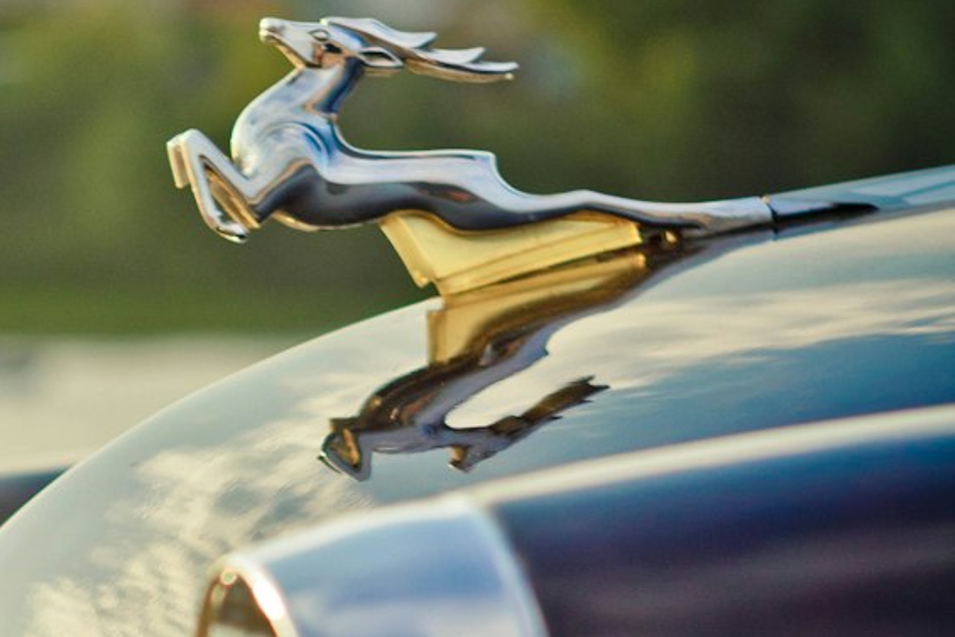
In the real scene, the leaping deer hood ornament @ (408, 185) and the deer antler @ (411, 51) are separated by 6 cm, point to point.
distance from the point at (303, 134) to the point at (416, 551) is roughly 43 cm
Of the deer antler @ (411, 51) and the point at (416, 551), the more distant from the viewpoint is the deer antler @ (411, 51).
